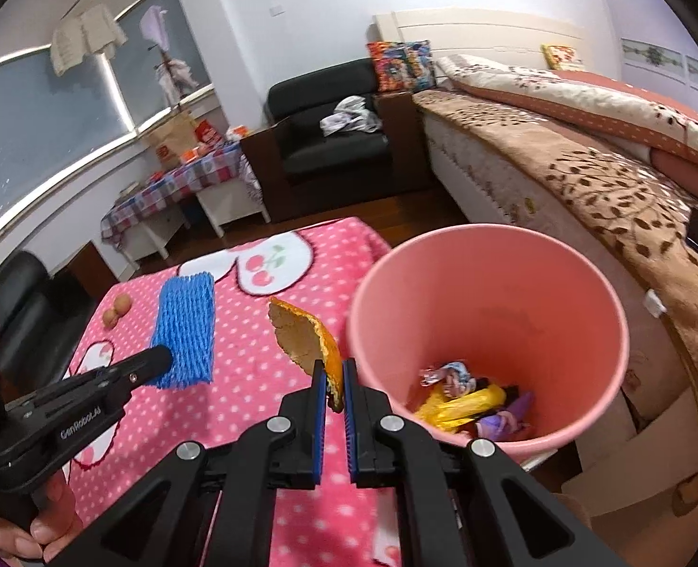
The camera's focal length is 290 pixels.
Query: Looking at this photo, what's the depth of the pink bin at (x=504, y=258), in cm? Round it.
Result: 27
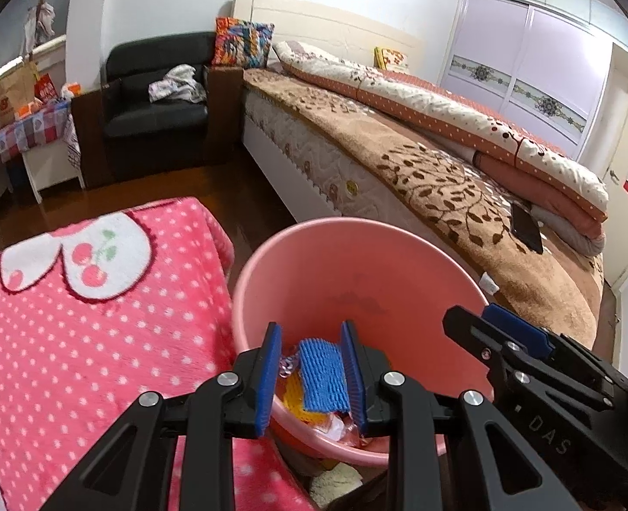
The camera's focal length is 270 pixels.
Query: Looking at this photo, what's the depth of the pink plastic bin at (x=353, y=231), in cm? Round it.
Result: 27
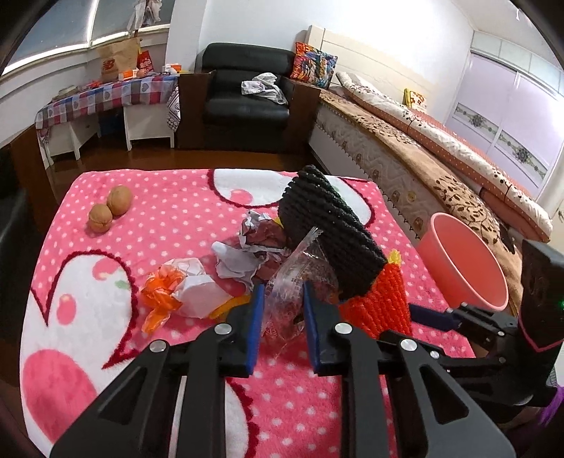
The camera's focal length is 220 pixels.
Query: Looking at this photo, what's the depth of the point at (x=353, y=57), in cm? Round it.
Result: 144
